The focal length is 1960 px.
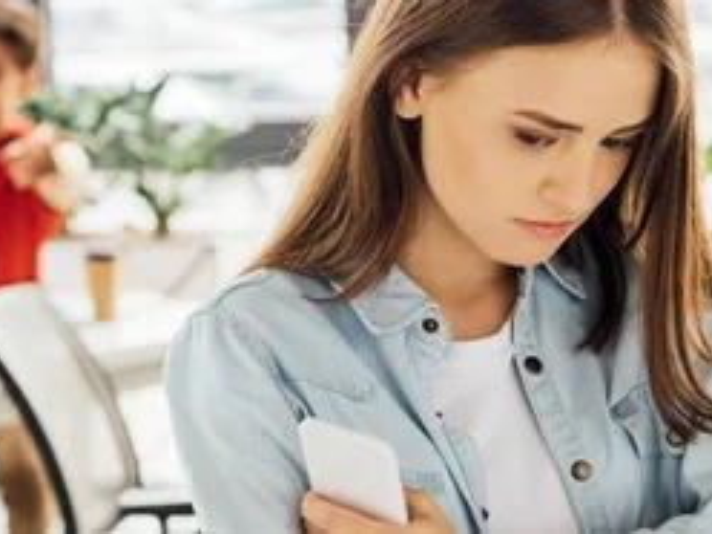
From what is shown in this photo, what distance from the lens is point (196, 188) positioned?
5.21 m

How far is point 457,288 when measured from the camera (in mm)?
1352

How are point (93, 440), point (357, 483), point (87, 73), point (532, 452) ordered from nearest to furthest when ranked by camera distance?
1. point (357, 483)
2. point (532, 452)
3. point (93, 440)
4. point (87, 73)

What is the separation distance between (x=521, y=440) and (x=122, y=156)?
3.64m

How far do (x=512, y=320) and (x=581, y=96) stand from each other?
221 millimetres

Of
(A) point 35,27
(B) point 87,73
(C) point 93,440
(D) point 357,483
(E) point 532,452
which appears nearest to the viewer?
(D) point 357,483

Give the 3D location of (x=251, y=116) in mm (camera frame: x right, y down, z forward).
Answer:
(-286, -413, 5366)

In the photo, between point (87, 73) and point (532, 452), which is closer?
point (532, 452)

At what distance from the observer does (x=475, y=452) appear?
4.27ft

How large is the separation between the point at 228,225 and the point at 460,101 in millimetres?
4199

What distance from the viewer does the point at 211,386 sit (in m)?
1.26

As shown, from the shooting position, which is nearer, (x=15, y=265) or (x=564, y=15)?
(x=564, y=15)

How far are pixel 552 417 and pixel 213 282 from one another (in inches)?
132

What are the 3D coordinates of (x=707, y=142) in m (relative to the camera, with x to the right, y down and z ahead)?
(0.80, -0.29, 4.61)

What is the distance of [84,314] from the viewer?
12.0ft

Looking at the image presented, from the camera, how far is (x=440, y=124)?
1.22 metres

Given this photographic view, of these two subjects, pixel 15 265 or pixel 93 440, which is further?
pixel 15 265

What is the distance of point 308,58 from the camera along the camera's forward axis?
5417 millimetres

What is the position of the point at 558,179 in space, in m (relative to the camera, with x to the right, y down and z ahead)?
(0.12, -0.05, 1.19)

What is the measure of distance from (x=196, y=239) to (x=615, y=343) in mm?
3373

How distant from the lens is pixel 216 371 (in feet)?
4.14

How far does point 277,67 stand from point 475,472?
4189 mm

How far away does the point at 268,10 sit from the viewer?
5425 mm
